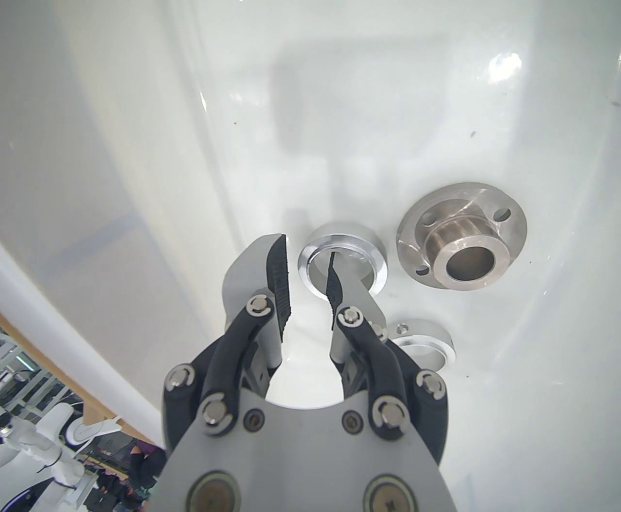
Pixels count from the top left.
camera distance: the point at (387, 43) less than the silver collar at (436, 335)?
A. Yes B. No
A. Yes

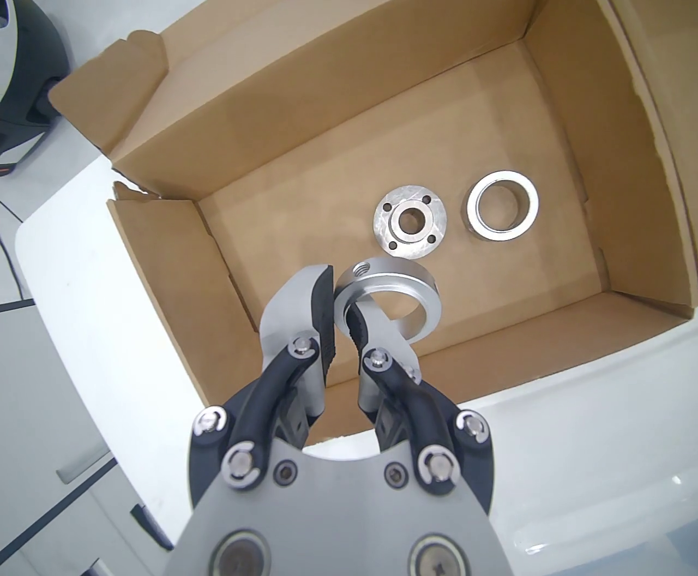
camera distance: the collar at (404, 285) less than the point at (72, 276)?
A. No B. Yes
B. Yes

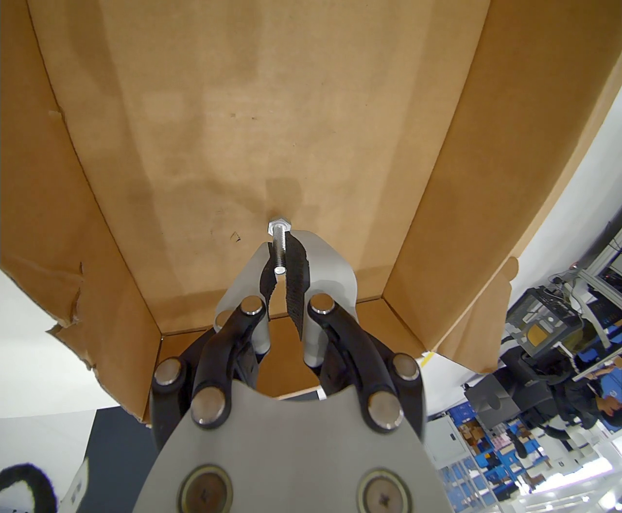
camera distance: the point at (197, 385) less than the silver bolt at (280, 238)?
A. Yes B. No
A. Yes

